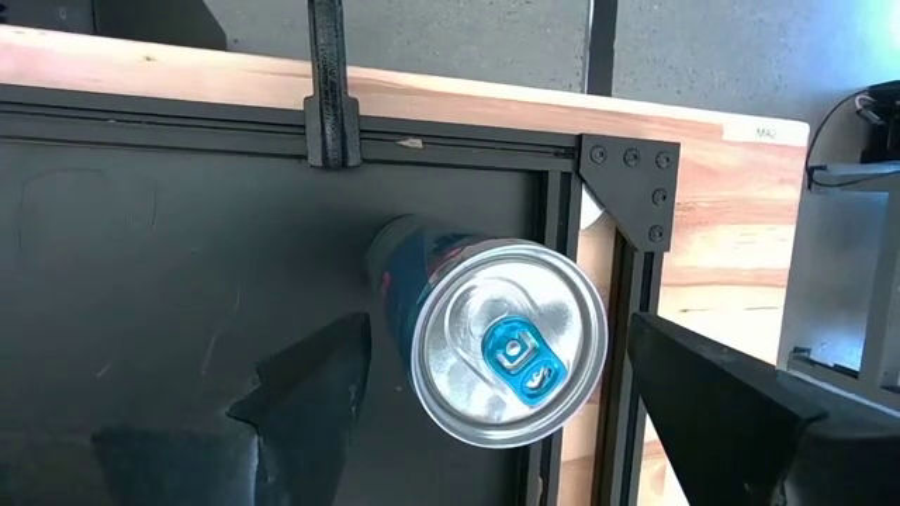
Which one's closer to the fingers, the dark blue soda can or the corner bracket?
Answer:
Should be the dark blue soda can.
